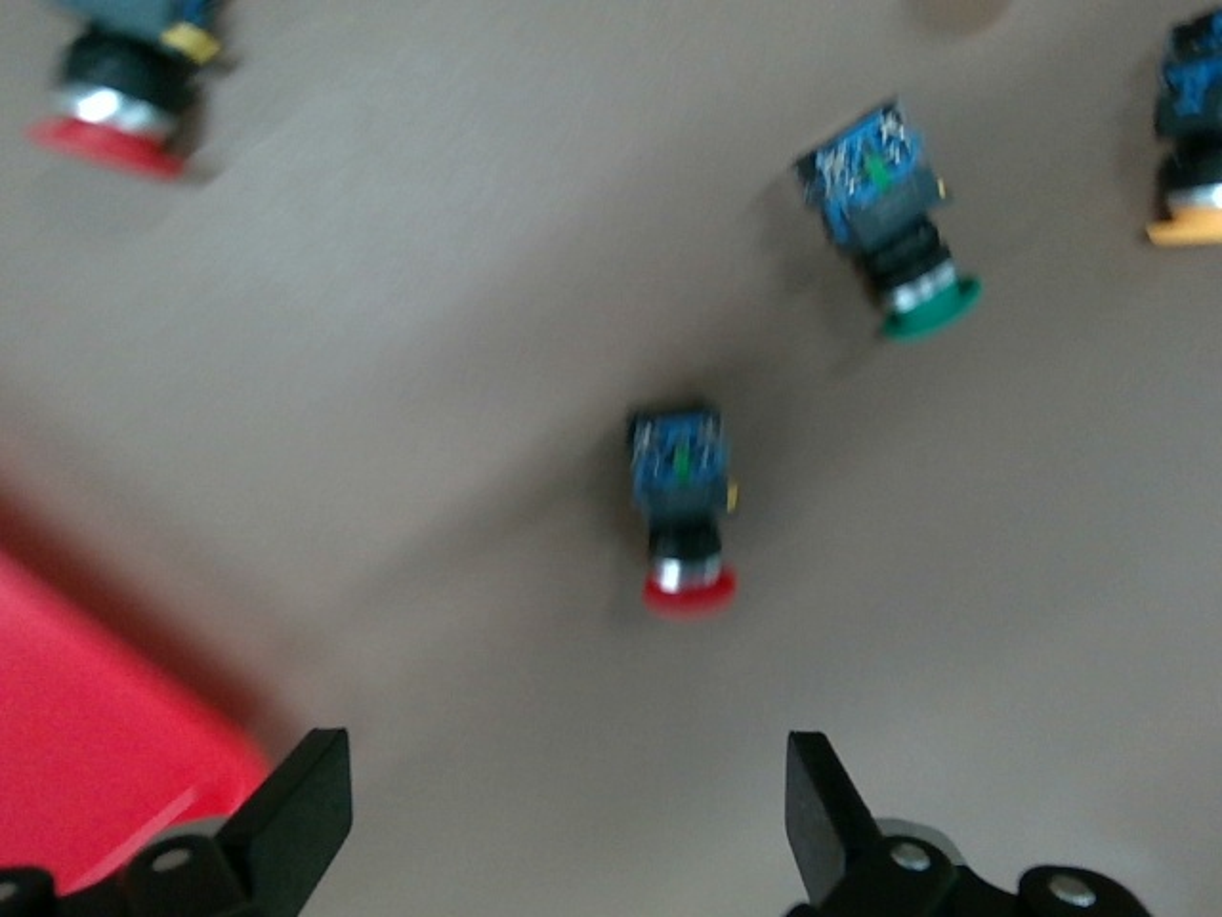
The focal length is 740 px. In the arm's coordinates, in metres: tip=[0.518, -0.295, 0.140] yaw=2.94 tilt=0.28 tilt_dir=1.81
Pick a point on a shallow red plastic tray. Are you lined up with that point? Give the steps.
Shallow red plastic tray: at (117, 755)
Spot straight below the gripper: (547, 502)
Offset right in the image ≈ -0.184 m
Offset up in the image ≈ -0.098 m
Image right, in the arm's axes = (cos(yaw), sin(yaw)) = (cos(2.94), sin(2.94)) = (-0.980, 0.200)
Image up, in the arm's axes = (-sin(yaw), cos(yaw)) = (-0.200, -0.980)
Move = offset right × image right + offset up × image up = -0.184 × (-0.980, 0.200) + (-0.098) × (-0.200, -0.980) = (0.200, 0.059) m
Target = tip + move = (0.518, -0.295) + (0.200, 0.059) = (0.718, -0.236) m
Length of the move = √(0.200² + 0.059²) = 0.209 m
Lined up (within 0.02 m)? 0.209 ≥ 0.02, so no
